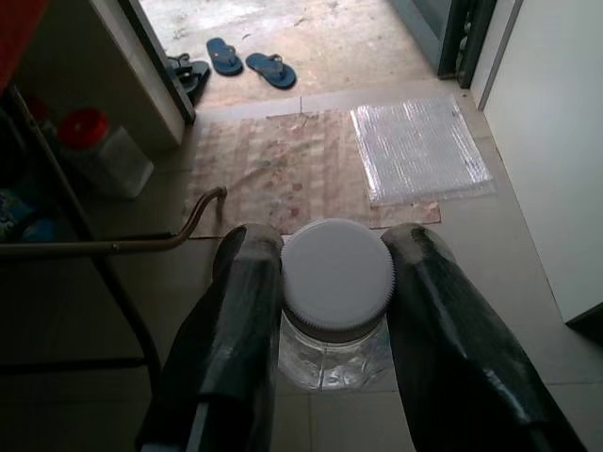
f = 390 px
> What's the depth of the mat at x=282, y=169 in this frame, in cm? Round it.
Looks like 101 cm.
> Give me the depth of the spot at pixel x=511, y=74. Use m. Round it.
Its depth is about 0.84 m.
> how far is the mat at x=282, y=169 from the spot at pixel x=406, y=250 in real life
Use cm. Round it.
They're about 95 cm apart.
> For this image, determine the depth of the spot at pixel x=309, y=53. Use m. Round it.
I'd estimate 1.31 m.
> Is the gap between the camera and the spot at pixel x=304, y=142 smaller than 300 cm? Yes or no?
Yes.
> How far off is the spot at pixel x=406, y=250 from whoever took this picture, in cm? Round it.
Approximately 8 cm.
